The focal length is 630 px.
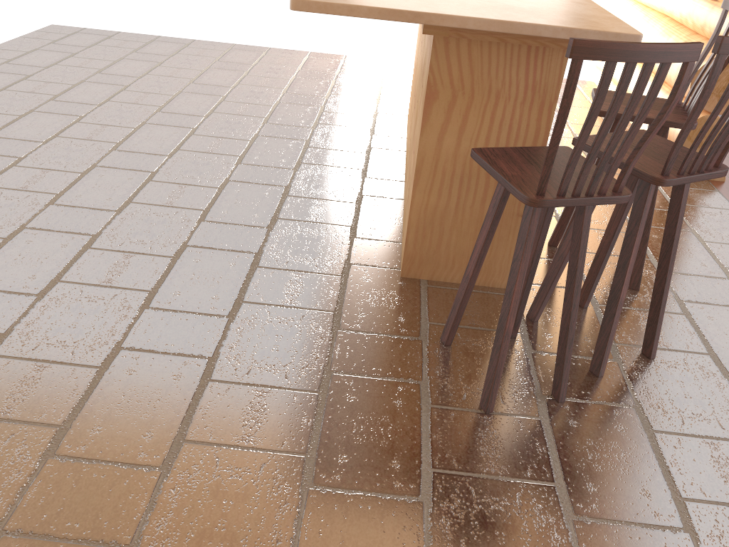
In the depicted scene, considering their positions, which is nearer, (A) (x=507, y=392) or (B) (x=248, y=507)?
(B) (x=248, y=507)

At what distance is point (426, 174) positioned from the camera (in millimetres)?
2779

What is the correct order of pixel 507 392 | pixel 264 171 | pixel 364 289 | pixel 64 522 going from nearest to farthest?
pixel 64 522 → pixel 507 392 → pixel 364 289 → pixel 264 171

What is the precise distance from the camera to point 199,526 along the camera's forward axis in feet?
5.95

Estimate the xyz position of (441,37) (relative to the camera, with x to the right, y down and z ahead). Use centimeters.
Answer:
(30, -93, 248)

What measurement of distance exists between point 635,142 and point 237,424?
1800mm

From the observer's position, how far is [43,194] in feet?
11.4

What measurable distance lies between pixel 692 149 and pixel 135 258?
238 centimetres

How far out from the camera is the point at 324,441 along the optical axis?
6.99 ft

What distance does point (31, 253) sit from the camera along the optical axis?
296 centimetres

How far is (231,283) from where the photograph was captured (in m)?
2.89

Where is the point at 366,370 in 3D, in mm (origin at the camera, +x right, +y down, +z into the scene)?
(10, 378, 2455)

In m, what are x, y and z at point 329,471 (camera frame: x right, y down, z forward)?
(-0.11, 0.63, 2.02)

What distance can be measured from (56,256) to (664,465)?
106 inches

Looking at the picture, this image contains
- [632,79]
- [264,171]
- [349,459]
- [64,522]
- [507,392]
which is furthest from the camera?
[632,79]

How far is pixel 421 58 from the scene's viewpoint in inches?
137

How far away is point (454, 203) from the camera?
284 cm

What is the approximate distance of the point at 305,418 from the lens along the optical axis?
221 centimetres

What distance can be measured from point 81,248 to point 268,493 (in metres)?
1.72

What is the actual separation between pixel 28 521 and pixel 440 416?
1.33 metres

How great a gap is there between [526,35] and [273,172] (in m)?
2.06

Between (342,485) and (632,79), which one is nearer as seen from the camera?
(342,485)

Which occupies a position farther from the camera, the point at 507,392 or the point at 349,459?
the point at 507,392
